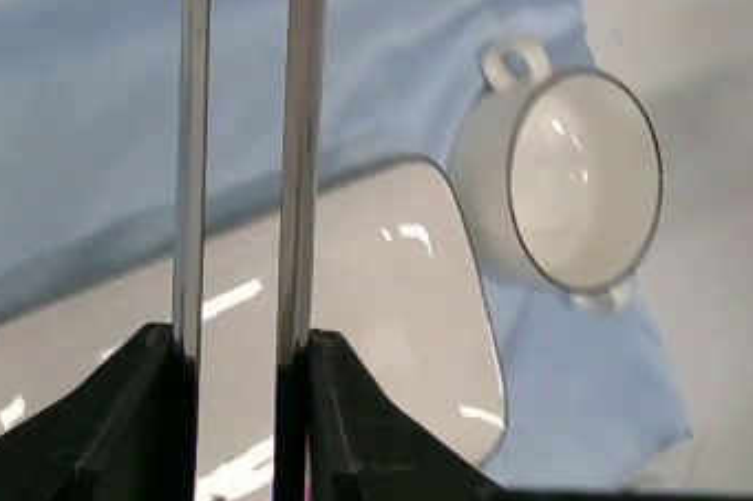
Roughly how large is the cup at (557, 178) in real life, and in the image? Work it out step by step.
Actual size: about 10.8 cm
Endpoints: (526, 284), (591, 68)
Size in pixels = sqrt((591 - 526)^2 + (284 - 68)^2) = 226 px
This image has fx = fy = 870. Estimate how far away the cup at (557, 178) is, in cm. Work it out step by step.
Distance = focal length * actual size / size in pixels = 870 * 10.8 / 226 = 41.6 cm
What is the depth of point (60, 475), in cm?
8.3
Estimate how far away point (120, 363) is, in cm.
12.5
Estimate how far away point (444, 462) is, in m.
0.088
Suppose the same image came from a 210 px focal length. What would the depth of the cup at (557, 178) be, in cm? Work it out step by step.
Distance = focal length * actual size / size in pixels = 210 * 10.8 / 226 = 10.0 cm
